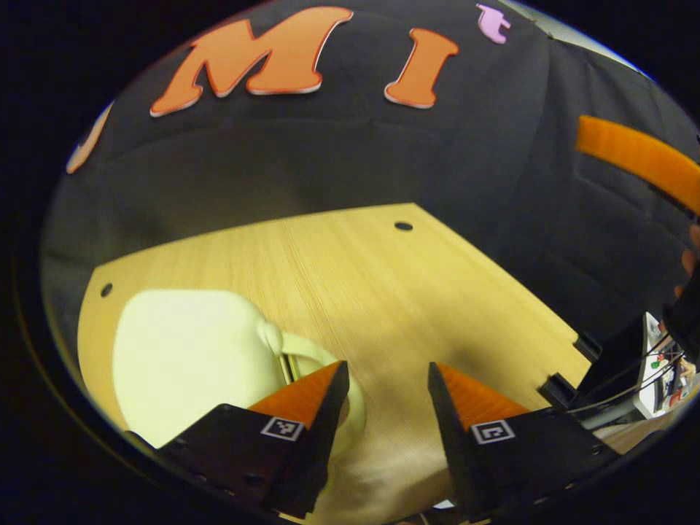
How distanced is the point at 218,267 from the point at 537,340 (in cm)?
75.4

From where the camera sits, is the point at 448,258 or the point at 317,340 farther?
the point at 448,258

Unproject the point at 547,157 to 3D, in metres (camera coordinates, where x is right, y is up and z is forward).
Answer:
(0.646, 0.429, 0.504)

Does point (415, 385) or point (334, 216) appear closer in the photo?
point (415, 385)

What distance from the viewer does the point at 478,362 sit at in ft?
1.090

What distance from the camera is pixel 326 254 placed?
578 millimetres

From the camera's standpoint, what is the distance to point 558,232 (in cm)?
54.4

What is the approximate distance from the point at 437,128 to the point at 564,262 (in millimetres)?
710

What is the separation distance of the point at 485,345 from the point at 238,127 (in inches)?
29.01

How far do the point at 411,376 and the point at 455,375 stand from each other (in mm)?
248

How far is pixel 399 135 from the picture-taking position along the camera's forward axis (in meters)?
0.575

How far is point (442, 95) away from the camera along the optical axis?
1.589ft

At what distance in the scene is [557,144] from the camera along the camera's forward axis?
441 millimetres

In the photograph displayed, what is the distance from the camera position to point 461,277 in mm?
524

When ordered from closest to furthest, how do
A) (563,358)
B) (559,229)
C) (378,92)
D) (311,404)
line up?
(311,404) → (563,358) → (378,92) → (559,229)

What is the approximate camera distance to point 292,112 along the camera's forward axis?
426 millimetres

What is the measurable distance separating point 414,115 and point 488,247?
0.637 m

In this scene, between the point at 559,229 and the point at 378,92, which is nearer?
the point at 378,92

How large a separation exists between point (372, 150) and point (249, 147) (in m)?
0.336

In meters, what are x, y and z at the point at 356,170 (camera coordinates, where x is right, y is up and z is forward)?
(0.011, 0.304, 0.633)

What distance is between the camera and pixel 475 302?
455 millimetres

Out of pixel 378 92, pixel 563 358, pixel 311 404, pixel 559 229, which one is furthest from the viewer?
pixel 559 229

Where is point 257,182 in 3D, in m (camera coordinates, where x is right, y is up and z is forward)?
(-0.247, 0.232, 0.544)
